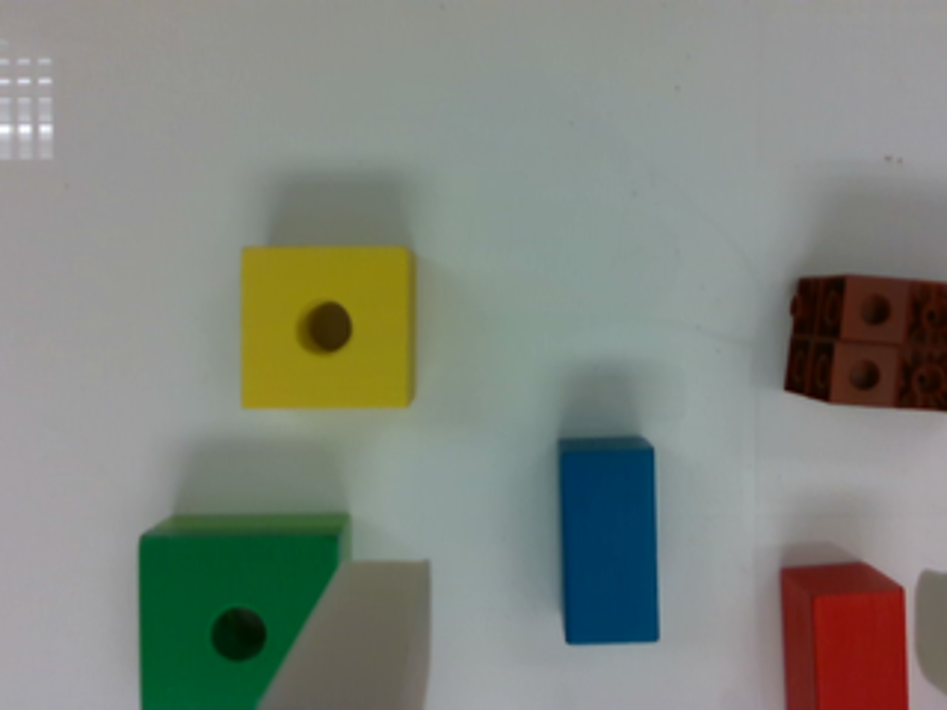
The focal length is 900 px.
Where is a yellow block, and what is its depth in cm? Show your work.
Pixel: (327, 309)
Edge pixels: (244, 328), (412, 328)
Size in pixels = 412 - 244 = 168 px
Actual size ~ 5.0 cm
Distance from the camera = focal length * actual size / size in pixels = 900 * 5.0 / 168 = 26.8 cm
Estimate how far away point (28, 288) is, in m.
0.301
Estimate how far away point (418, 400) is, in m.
0.303
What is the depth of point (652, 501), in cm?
27.5
